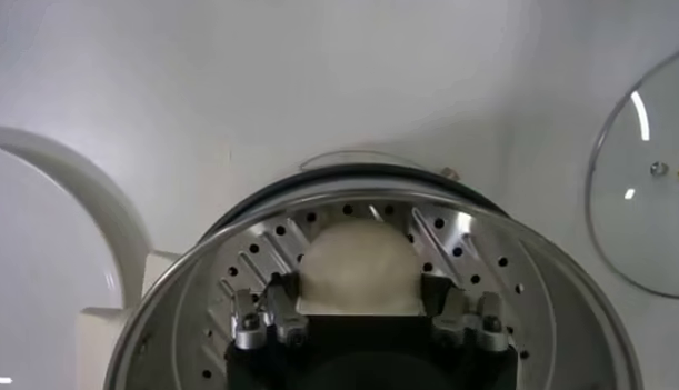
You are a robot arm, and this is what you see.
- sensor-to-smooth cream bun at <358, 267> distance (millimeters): 224
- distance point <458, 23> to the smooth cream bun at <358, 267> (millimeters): 272
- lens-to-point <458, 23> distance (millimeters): 359
